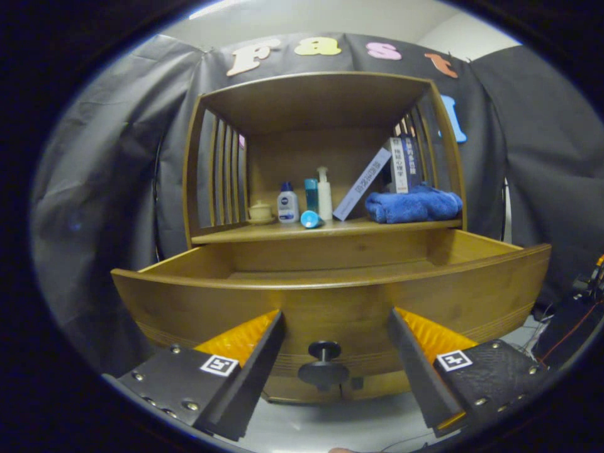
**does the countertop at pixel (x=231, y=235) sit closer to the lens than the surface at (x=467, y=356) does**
no

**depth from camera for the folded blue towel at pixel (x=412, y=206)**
approx. 0.317 meters

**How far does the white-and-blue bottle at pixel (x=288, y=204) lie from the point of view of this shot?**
approx. 0.608 meters

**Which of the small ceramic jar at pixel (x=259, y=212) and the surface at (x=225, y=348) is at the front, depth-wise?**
the surface at (x=225, y=348)

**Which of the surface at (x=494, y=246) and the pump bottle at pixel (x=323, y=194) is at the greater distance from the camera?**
the pump bottle at pixel (x=323, y=194)

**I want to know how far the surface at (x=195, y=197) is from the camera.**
approx. 0.393 meters

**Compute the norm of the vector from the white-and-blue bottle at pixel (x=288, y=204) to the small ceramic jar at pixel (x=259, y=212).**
approx. 0.091 meters

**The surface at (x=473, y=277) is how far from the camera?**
approx. 0.127 meters

